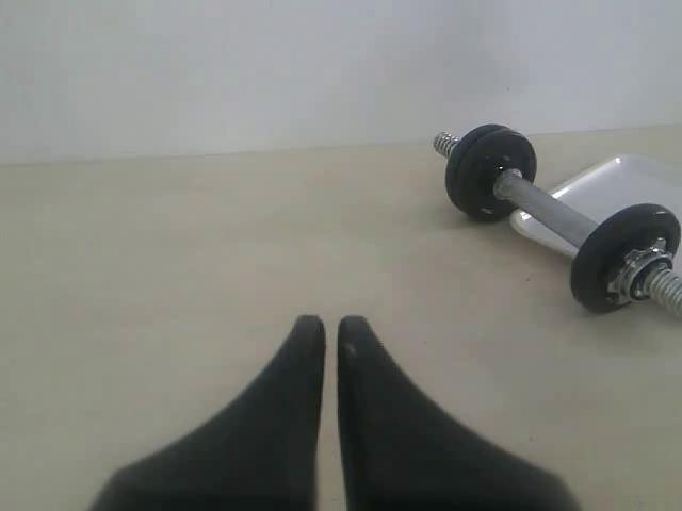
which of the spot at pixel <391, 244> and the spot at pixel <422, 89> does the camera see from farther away The spot at pixel <422, 89>.
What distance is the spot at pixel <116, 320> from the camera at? ~41cm.
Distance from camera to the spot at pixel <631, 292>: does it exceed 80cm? No.
